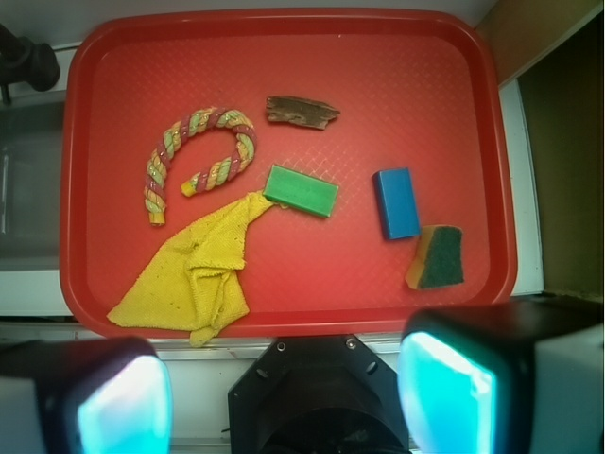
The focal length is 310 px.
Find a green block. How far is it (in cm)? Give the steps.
Pixel: (300, 189)
Endpoints: (267, 181), (335, 202)
Span in pixels = √((335 - 267)² + (202 - 181)²) = 71 px
Physical span ≈ 5.8 cm
Depth = focal length × physical span / span in pixels = 310 × 5.8 / 71 = 25.3 cm
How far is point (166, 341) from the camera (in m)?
0.262
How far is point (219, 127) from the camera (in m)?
0.271
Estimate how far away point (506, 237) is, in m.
0.255
